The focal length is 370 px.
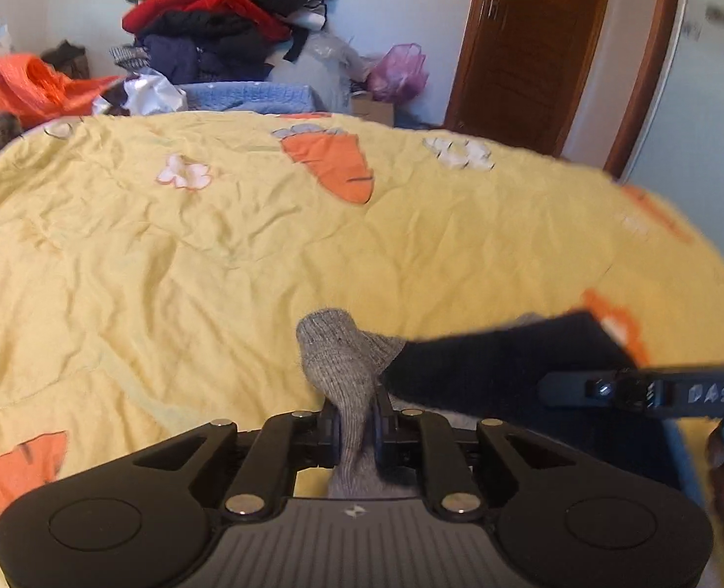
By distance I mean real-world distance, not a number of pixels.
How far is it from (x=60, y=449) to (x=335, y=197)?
0.292m

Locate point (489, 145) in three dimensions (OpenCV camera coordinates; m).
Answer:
(0.193, -0.226, 0.503)

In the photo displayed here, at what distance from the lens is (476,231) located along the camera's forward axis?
0.330 m

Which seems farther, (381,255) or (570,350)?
(381,255)

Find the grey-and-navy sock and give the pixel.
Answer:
(344, 369)

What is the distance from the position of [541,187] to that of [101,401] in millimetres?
502

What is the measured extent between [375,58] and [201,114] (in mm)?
1551

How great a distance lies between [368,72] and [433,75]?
1.648ft

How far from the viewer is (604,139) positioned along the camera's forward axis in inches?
71.42

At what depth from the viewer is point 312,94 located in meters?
0.606

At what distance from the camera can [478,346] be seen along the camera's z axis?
7.60 inches

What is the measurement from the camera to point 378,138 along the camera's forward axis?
0.445 metres

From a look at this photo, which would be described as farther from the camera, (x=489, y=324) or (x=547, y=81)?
(x=547, y=81)

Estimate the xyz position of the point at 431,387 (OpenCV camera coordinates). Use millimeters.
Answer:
(35, 47, 179)

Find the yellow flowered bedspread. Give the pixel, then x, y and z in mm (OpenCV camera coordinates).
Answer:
(211,256), at (-108, -28, 250)

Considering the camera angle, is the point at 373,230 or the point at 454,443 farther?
the point at 373,230

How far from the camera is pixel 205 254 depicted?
0.250m

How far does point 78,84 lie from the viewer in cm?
48.2

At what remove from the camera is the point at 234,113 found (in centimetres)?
46.4
